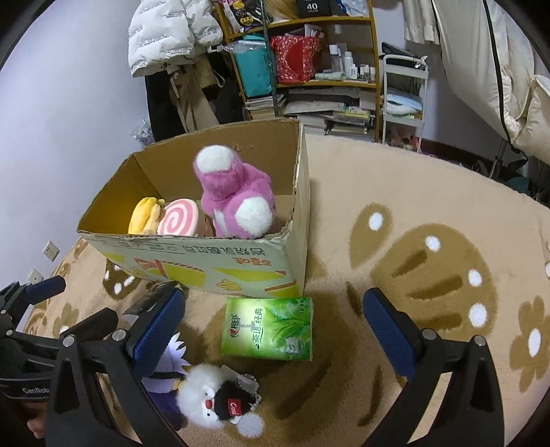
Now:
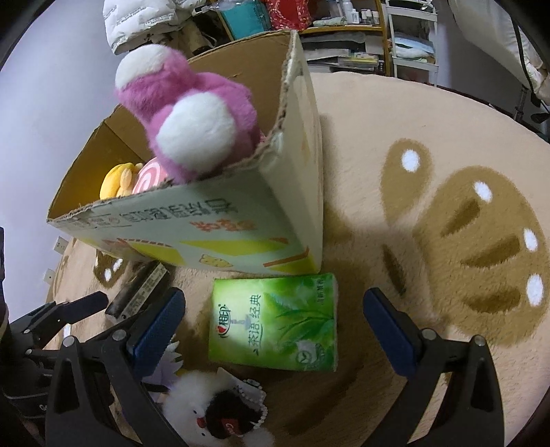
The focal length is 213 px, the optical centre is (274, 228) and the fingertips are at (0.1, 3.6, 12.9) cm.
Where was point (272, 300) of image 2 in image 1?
[270, 311]
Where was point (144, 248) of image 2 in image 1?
[174, 270]
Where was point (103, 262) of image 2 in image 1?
[115, 277]
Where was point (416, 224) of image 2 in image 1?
[373, 268]
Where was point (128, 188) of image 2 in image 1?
[156, 220]
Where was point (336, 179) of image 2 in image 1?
[317, 233]
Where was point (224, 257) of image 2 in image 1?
[239, 282]
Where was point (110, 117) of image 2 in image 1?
[140, 153]
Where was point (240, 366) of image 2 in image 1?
[242, 360]
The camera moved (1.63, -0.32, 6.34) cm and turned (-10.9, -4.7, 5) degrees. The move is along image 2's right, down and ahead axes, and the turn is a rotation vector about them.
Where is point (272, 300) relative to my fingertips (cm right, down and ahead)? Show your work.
In image 1: (270, 311)
Lens distortion: too large to triangulate
Depth by eye ≈ 10.8 cm
Right of the camera = (x - centre x) × depth / focal length = (272 - 274) × 10.8 / 213 = -0.1 cm
Down from the camera = (y - centre y) × depth / focal length = (300 - 228) × 10.8 / 213 = 3.7 cm
Offset = (right, down, depth) - fingertips = (-0.1, 3.7, 10.8) - (0.1, 3.6, 12.9) = (-0.2, 0.1, -2.1) cm
Is that point where the fingertips would close? yes
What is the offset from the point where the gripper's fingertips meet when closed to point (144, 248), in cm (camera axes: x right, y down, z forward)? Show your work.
In image 1: (174, 270)
Lens distortion: too large to triangulate
Depth by eye ≈ 12.3 cm
Right of the camera ≈ -8.7 cm
Down from the camera ≈ 1.3 cm
Offset = (right, down, depth) - fingertips = (-8.7, 1.3, 12.3) - (0.1, 3.6, 12.9) = (-8.8, -2.3, -0.6) cm
Is that point where the fingertips would close? no
